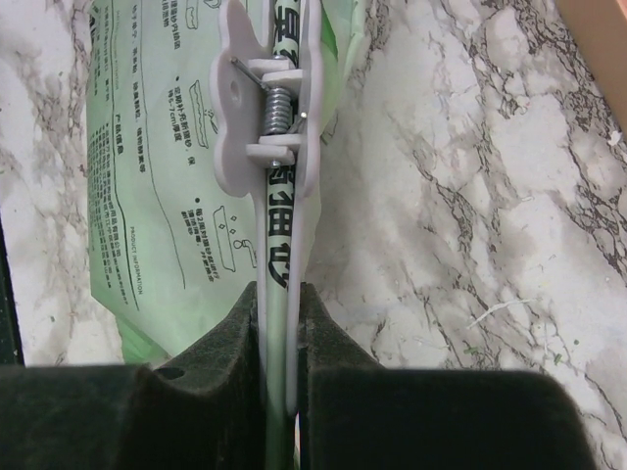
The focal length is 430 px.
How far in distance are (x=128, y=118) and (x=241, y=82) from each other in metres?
0.100

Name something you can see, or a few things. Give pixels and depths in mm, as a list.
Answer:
- marble table (491,245): 244 mm
- white spring clip (270,108): 105 mm

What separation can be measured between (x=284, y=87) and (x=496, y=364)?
7.92 inches

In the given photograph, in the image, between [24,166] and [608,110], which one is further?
[24,166]

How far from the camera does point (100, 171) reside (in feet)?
0.620

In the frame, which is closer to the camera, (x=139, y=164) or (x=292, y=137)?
(x=292, y=137)

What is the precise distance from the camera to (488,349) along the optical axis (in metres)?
0.238

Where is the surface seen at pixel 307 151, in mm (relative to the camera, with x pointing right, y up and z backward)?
(-2, 20, -100)

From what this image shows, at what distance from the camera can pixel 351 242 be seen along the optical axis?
0.258m

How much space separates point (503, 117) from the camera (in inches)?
9.94

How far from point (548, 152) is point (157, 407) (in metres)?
0.265

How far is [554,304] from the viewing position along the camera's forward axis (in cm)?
23.5

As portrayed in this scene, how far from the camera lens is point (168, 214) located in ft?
0.546

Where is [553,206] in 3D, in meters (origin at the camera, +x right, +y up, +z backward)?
(0.135, 0.016, -0.242)

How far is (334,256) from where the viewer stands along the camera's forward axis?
0.850 ft

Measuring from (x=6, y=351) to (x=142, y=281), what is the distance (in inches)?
7.79

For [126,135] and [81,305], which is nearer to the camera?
[126,135]

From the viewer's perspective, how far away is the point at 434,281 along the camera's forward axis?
0.812 feet
